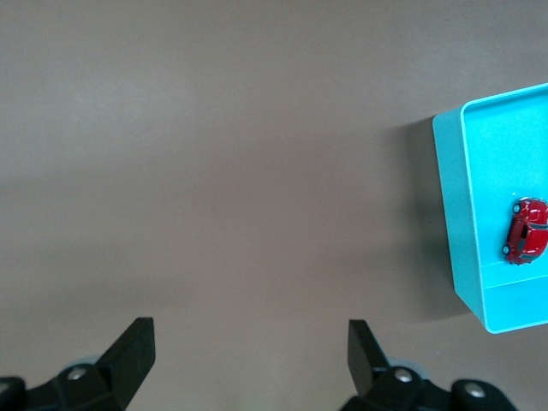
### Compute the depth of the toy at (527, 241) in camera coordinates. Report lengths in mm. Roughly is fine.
Looks like 503 mm.

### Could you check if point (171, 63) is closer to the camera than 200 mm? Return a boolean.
false

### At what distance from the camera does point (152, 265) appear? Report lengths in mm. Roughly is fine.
Close to 545 mm.

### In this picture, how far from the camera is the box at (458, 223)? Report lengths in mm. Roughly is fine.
Close to 483 mm.

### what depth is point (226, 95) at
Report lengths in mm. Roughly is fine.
492 mm or so.

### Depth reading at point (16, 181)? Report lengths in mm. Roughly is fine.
About 518 mm.

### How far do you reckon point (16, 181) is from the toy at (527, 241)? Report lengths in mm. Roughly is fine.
About 800 mm, straight-line.

